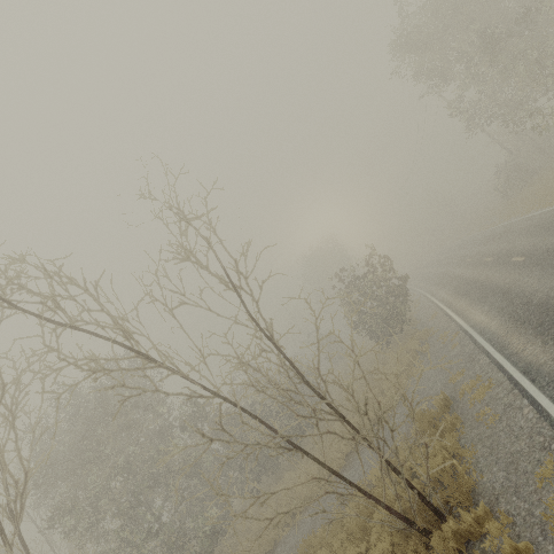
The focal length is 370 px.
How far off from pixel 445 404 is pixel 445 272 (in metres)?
21.0

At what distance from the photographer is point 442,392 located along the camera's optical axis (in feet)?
37.3

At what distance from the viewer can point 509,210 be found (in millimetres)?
28400

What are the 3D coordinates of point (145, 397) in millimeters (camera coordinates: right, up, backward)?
(-7548, -6821, -21587)

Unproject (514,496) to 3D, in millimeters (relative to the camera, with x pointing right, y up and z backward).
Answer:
(4086, -3731, -6574)

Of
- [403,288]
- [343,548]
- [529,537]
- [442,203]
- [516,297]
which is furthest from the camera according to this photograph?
[442,203]

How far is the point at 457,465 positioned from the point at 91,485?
1673cm

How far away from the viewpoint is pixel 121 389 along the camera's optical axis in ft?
70.3

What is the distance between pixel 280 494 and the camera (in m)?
19.4

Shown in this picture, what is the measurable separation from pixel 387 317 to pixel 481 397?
1244 cm

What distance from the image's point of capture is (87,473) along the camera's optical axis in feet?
59.0

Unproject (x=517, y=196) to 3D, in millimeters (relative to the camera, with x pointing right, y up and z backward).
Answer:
(18914, 6387, -28404)

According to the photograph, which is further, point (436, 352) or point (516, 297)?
point (436, 352)

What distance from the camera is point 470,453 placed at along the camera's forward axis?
8.46m

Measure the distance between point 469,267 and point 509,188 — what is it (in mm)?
13073

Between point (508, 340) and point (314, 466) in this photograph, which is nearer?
point (508, 340)

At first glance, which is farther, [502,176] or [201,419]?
[502,176]

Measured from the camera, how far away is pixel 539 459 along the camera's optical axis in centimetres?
671

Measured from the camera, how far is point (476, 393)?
33.5 feet

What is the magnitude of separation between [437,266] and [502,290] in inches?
938

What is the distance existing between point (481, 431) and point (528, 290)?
5.86 m

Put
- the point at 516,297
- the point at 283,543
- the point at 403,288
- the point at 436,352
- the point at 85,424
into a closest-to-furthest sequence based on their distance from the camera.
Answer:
the point at 516,297 → the point at 283,543 → the point at 436,352 → the point at 85,424 → the point at 403,288
